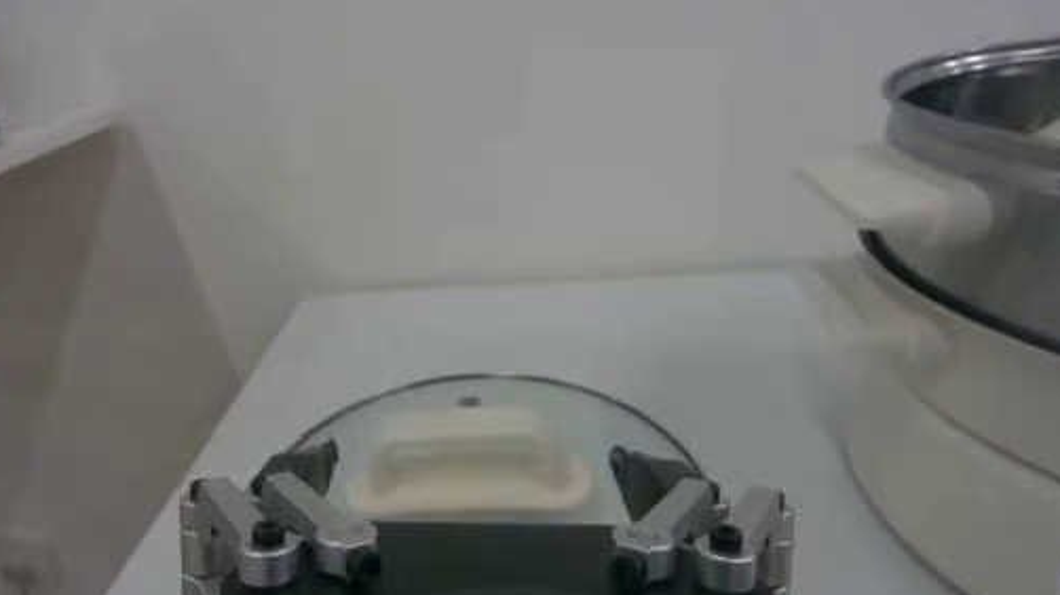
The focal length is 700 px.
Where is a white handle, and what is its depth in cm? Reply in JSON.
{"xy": [896, 197], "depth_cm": 27.2}
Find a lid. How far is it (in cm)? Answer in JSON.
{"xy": [469, 448], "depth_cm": 39.1}
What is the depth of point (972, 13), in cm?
54.0
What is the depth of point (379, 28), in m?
0.612
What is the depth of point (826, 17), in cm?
55.7
